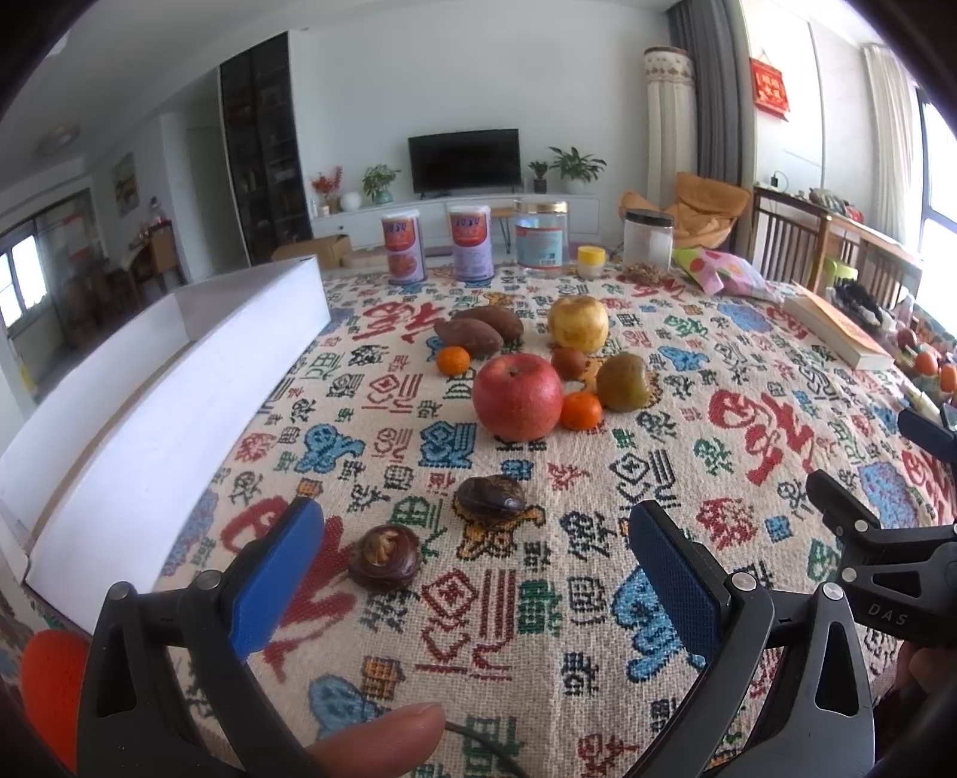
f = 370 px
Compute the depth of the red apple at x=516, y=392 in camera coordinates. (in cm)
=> Around 24.5 cm.
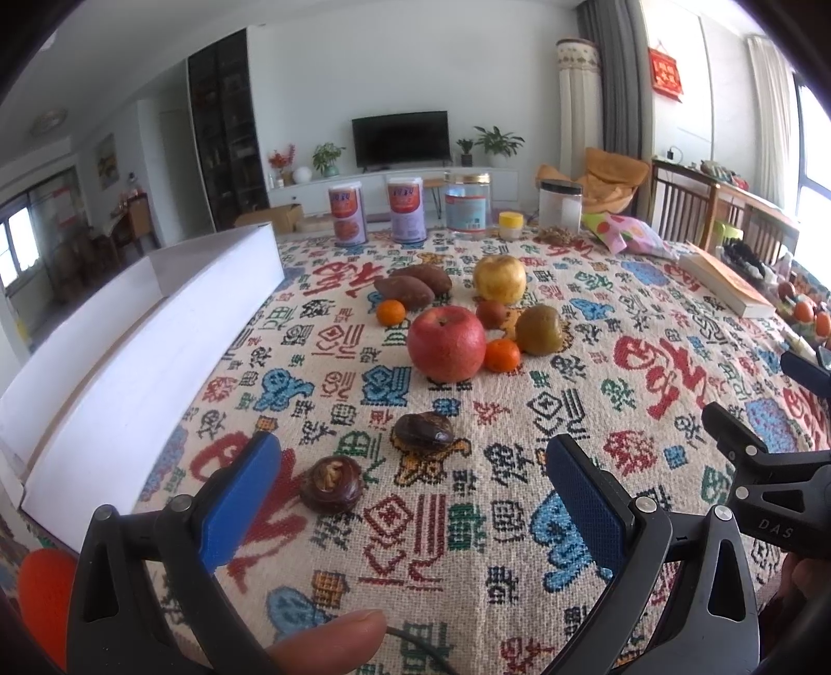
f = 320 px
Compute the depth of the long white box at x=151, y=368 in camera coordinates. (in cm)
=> Around 21.6 cm.
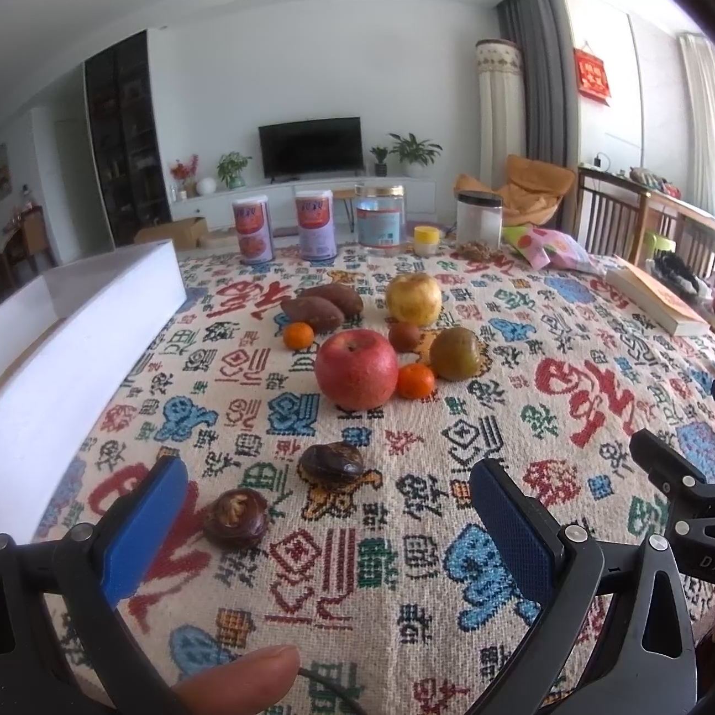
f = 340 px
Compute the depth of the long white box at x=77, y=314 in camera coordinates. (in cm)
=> Around 26.0 cm.
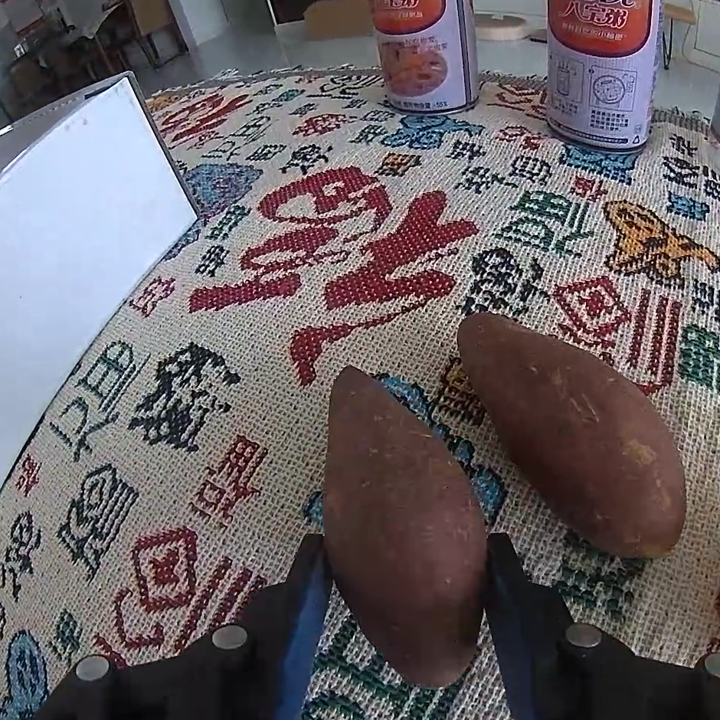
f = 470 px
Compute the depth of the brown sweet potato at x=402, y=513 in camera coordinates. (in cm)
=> Around 9.8 cm.
